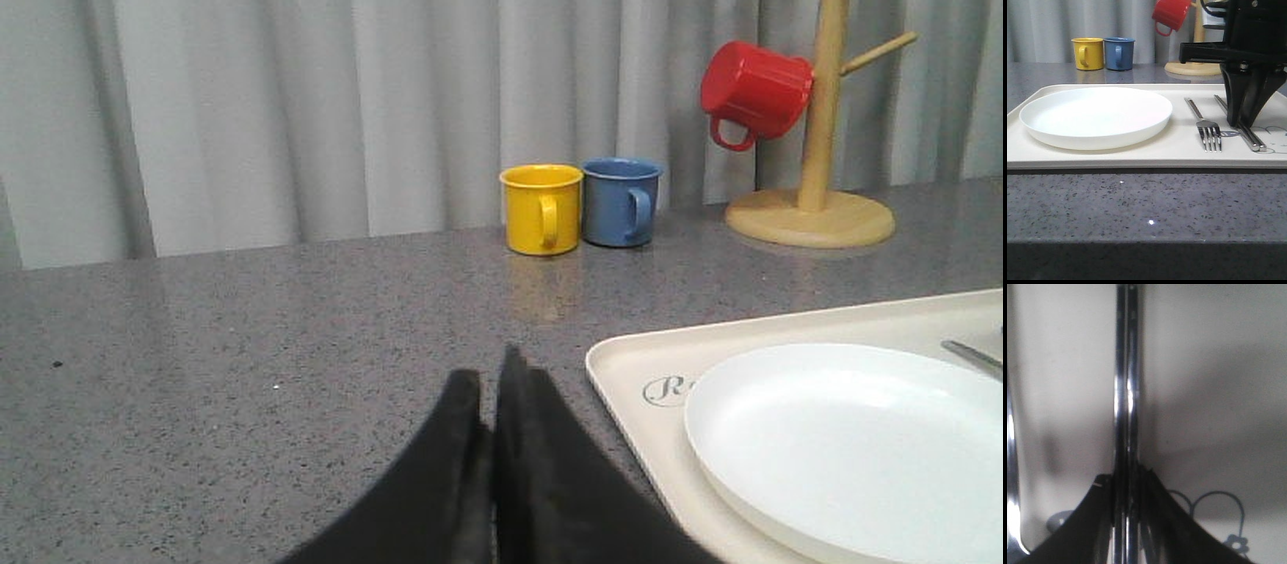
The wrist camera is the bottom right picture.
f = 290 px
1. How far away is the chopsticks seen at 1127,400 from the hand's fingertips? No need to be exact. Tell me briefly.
The separation between the fingertips and the chopsticks seen at 1127,400 measures 4 centimeters.
